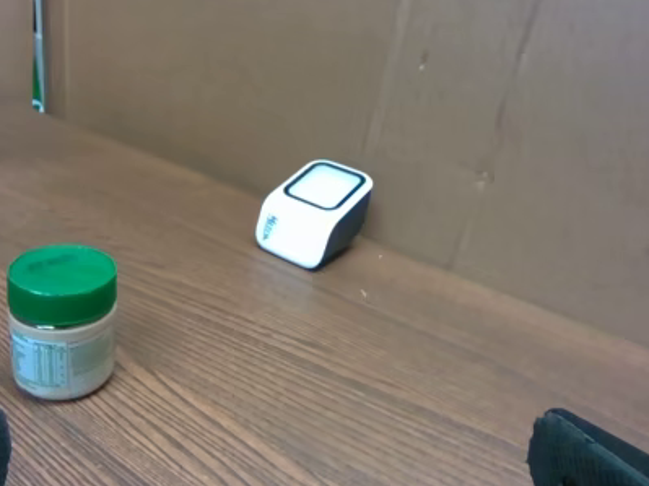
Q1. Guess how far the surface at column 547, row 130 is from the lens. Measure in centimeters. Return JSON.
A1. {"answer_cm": 56.2}

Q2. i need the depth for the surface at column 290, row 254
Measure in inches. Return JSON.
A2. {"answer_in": 22.8}

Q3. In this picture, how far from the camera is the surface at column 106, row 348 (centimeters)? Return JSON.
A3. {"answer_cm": 34.5}

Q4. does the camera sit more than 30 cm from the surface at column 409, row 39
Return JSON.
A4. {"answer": true}

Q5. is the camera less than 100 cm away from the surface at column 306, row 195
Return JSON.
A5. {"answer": true}

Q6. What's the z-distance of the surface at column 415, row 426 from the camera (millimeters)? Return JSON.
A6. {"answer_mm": 386}

